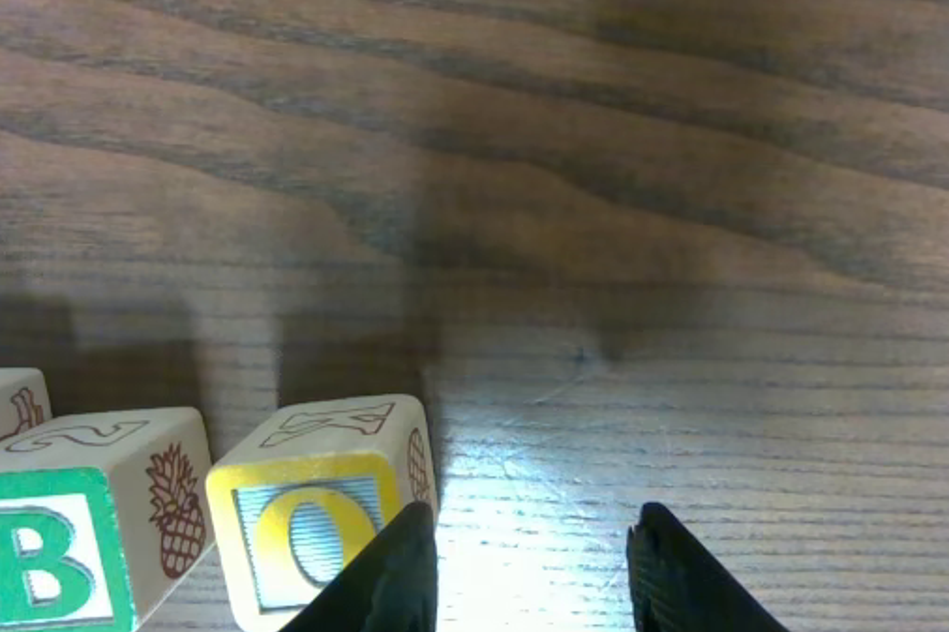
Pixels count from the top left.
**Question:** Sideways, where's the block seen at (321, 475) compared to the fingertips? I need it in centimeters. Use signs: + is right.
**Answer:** -3.1

